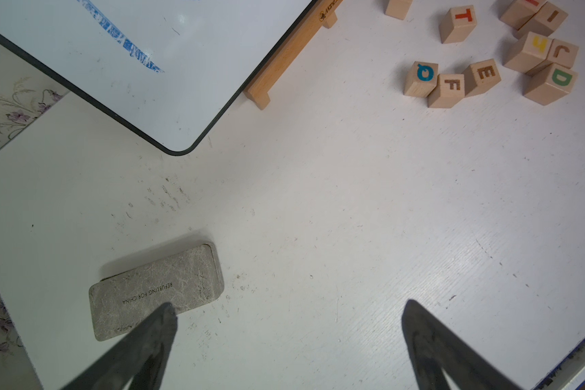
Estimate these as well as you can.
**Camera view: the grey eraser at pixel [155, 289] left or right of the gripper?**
Left.

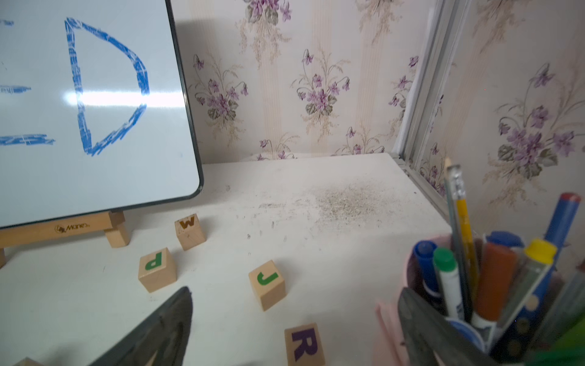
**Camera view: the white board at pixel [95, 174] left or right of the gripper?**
Left.

